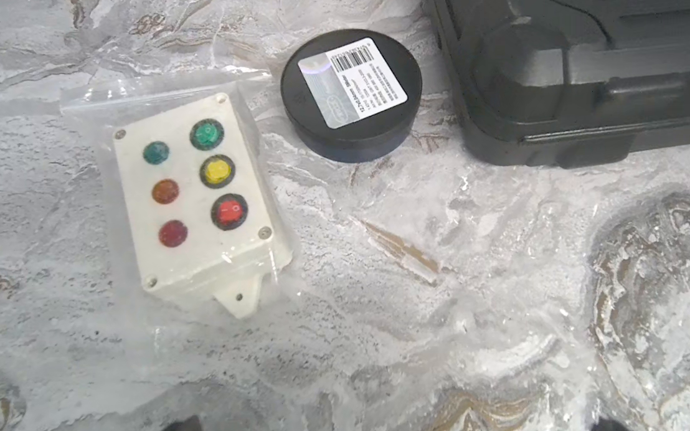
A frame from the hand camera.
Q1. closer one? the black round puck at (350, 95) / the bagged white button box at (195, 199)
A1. The bagged white button box

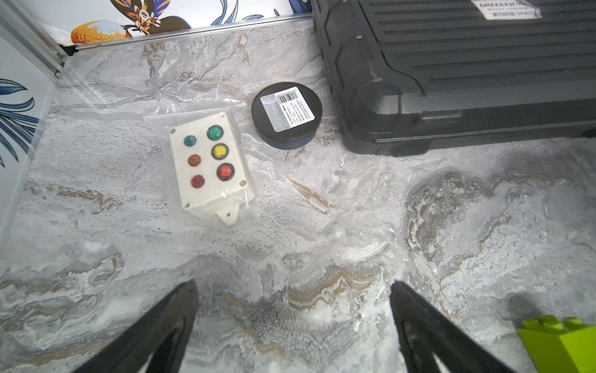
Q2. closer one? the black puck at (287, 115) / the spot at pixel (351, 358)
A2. The spot at pixel (351, 358)

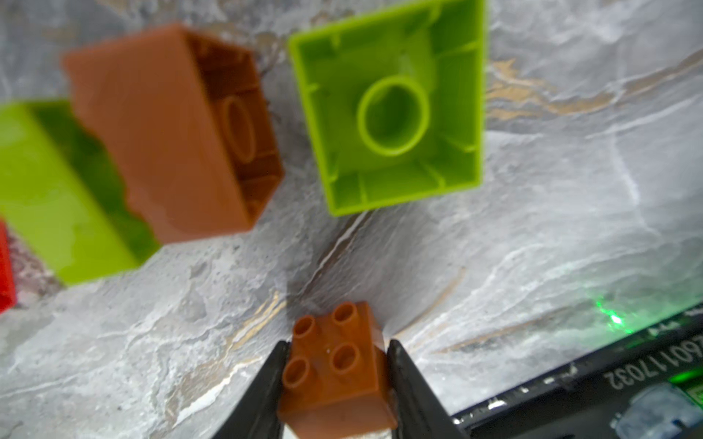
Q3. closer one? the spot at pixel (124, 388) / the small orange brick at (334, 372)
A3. The small orange brick at (334, 372)

